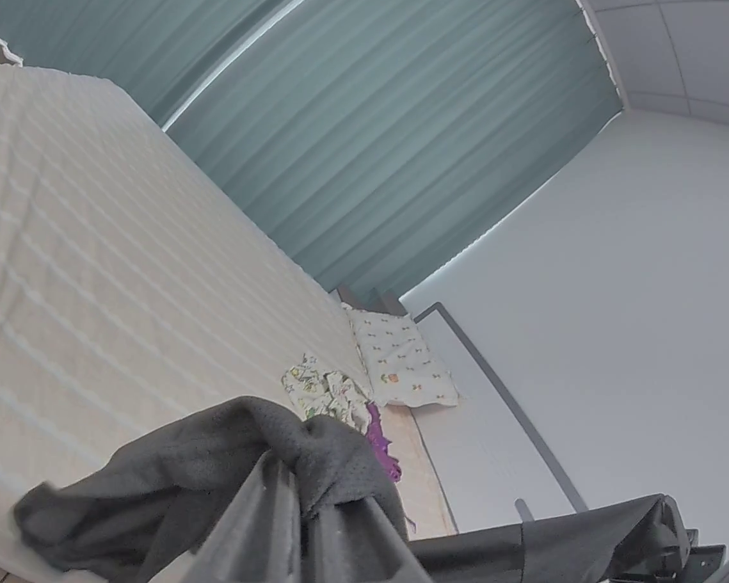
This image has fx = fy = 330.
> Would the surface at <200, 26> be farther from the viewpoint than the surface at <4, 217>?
Yes.
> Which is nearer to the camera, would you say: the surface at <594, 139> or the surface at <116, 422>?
The surface at <116, 422>.
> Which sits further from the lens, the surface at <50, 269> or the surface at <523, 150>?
The surface at <523, 150>.
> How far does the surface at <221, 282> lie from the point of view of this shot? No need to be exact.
86cm.
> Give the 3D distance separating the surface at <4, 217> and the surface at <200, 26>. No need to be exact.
158cm.
